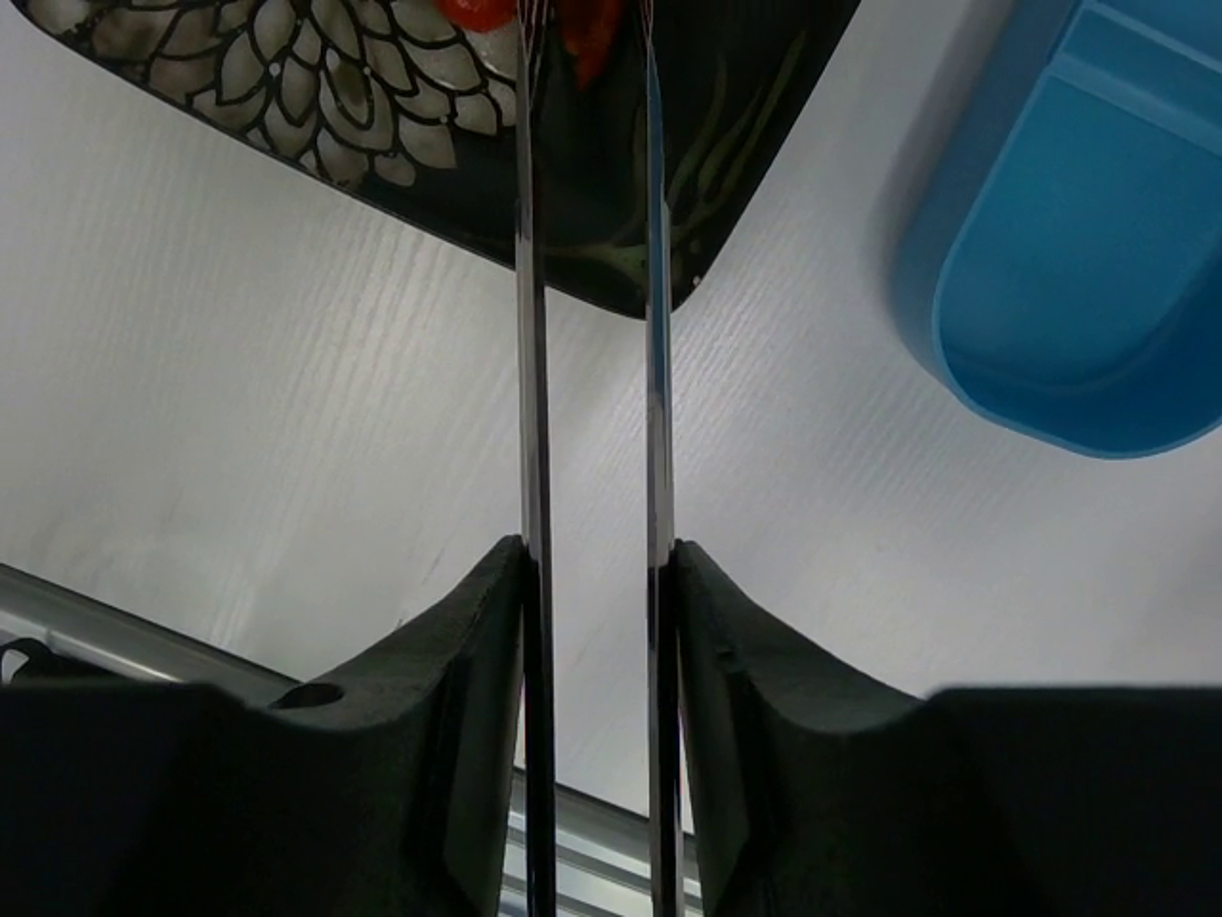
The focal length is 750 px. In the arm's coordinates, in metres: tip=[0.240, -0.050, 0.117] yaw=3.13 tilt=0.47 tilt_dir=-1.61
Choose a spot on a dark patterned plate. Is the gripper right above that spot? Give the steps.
Dark patterned plate: at (375, 96)
Going straight down, the gripper lands at: (604, 395)
Offset right in the image ≈ -0.064 m
Offset up in the image ≈ 0.089 m
Image right, in the arm's axes = (cos(yaw), sin(yaw)) = (cos(3.13), sin(3.13)) = (-1.000, 0.012)
Image up, in the arm's axes = (-sin(yaw), cos(yaw)) = (-0.012, -1.000)
Move = offset right × image right + offset up × image up = -0.064 × (-1.000, 0.012) + 0.089 × (-0.012, -1.000) = (0.063, -0.090) m
Target = tip + move = (0.240, -0.050) + (0.063, -0.090) = (0.303, -0.140) m
Length of the move = √(0.063² + (-0.090)²) = 0.110 m
Lined up (within 0.02 m)? 0.110 ≥ 0.02, so no
